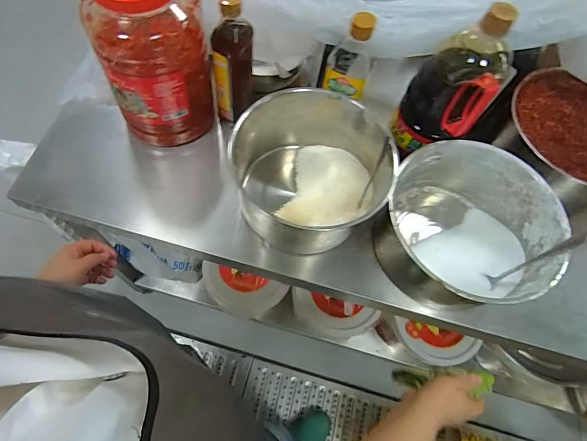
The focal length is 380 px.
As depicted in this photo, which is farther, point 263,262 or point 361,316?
point 361,316

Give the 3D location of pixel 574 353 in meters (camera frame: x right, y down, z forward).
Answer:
(0.408, 0.192, 0.602)

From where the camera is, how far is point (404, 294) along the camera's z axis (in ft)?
1.982

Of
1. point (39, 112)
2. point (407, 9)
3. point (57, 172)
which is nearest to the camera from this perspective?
point (407, 9)

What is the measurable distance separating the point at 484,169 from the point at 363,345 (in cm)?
72.4

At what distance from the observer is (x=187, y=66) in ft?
1.764

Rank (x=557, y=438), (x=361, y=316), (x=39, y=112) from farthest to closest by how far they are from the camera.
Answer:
(x=39, y=112) > (x=557, y=438) > (x=361, y=316)

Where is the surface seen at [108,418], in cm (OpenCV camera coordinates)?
(-8.9, 9.5, 18.3)

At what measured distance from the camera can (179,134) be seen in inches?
25.64

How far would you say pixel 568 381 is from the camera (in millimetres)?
934

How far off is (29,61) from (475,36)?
102.32 inches

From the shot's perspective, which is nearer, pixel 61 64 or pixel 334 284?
pixel 334 284

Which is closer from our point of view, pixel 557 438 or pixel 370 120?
pixel 370 120

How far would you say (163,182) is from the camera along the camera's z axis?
64.7cm

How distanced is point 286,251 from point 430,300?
23.0 centimetres

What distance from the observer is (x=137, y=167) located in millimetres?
657

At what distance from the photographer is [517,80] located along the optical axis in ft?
1.997

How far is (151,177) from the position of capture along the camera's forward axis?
25.59 inches

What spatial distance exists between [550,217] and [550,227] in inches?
0.51

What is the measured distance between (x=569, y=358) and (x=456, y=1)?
21.15 inches

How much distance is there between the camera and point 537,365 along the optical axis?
95.5cm

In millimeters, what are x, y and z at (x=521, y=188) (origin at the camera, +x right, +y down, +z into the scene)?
(336, -48, 594)

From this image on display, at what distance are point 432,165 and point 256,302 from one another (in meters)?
0.567
